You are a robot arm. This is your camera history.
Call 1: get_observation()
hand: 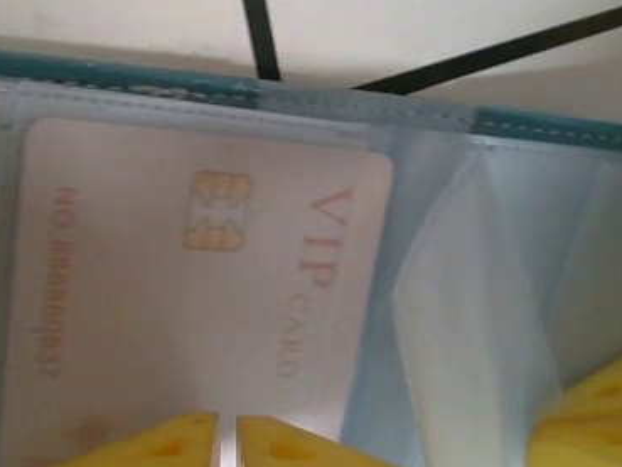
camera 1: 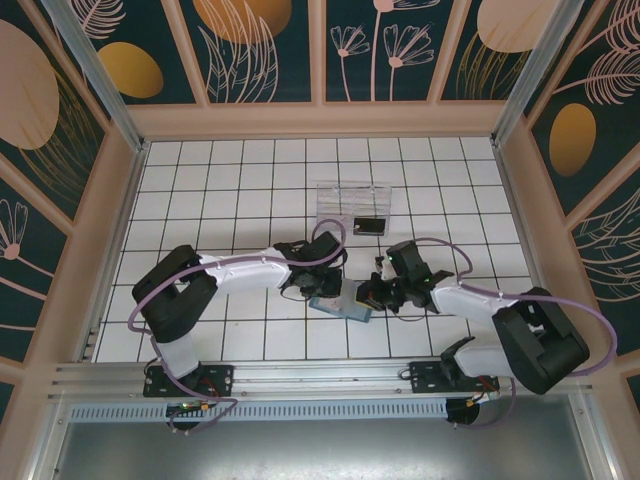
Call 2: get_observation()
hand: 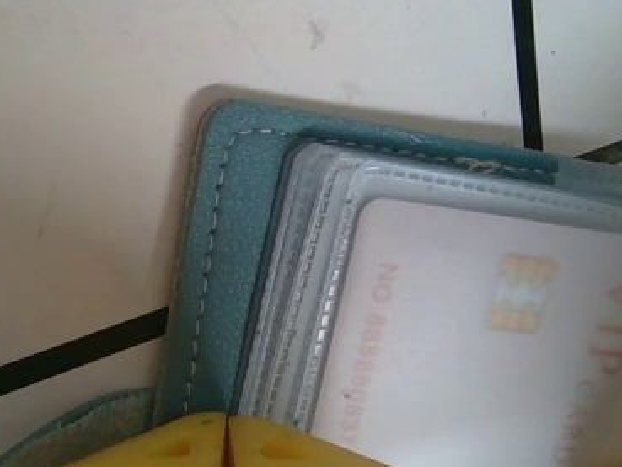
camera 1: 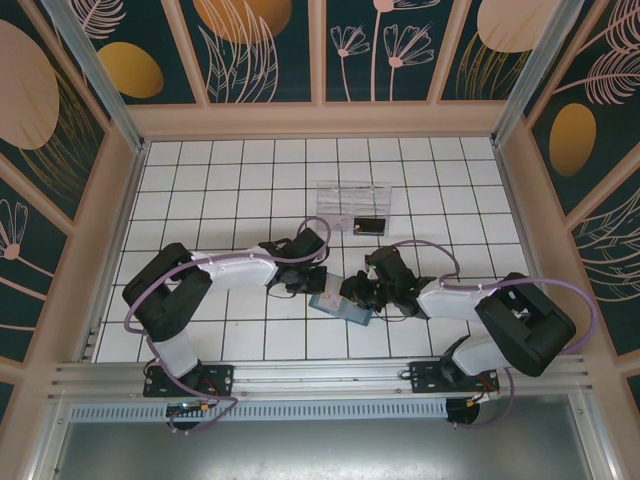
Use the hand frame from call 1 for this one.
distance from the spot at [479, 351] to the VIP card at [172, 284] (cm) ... 5.6
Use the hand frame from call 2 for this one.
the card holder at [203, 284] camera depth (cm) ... 8.8
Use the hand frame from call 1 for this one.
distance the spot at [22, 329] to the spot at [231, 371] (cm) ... 3.2
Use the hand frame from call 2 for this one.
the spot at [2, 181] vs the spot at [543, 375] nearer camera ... spot at [2, 181]
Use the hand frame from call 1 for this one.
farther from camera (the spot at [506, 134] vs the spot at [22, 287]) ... spot at [506, 134]
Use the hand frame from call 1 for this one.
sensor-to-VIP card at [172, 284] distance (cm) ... 9.3
